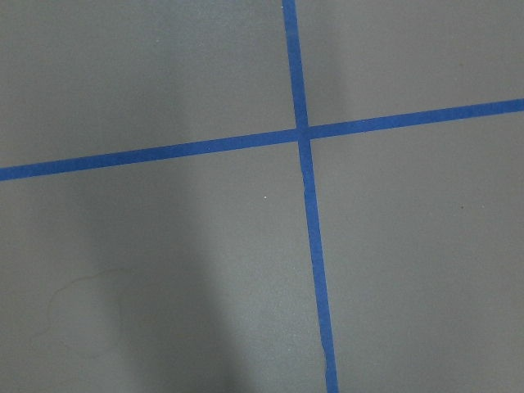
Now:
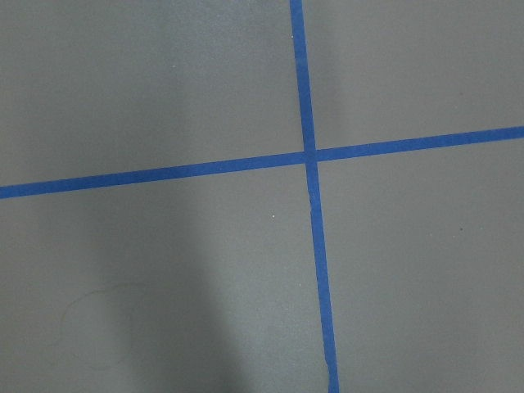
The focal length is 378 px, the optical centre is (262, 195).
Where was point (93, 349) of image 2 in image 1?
[83, 336]
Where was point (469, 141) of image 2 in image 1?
[470, 115]
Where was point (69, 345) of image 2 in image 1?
[58, 332]
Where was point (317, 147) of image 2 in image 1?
[310, 124]
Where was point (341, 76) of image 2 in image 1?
[333, 48]
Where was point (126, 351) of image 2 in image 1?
[117, 338]
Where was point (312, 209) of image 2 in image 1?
[305, 189]
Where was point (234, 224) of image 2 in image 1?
[225, 206]
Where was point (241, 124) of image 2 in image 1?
[230, 101]
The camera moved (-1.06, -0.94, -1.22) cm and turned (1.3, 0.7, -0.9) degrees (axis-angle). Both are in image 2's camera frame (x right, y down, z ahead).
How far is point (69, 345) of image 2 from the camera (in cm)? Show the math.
Match in image 1: (58, 332)
Lens distortion: small
Without the rotation = (58, 332) rotated by (-1.3, -0.7, 0.9) degrees = (48, 339)
Parallax in x = 48 − 69 = -21 px
Pixels from centre = 48 − 262 = -214 px
Depth = (focal length × move right − pixels from centre × move ahead) / parallax = (378 × (-1.06) − (-214) × (-1.22)) / (-21) = (-400.68 − 261.08) / (-21) = -661.76 / (-21) = 31.5 cm
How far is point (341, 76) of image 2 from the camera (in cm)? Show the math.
Match in image 1: (333, 48)
Lens distortion: small
Without the rotation = (333, 48) rotated by (-1.3, -0.7, 0.9) degrees = (330, 59)
Parallax in y = 59 − 76 = -17 px
Pixels from centre = 59 − 195 = -136 px
Depth = (focal length × move down − pixels from centre × move ahead) / parallax = (378 × (-0.94) − (-136) × (-1.22)) / (-17) = (-355.32 − 165.92) / (-17) = -521.24 / (-17) = 30.7 cm
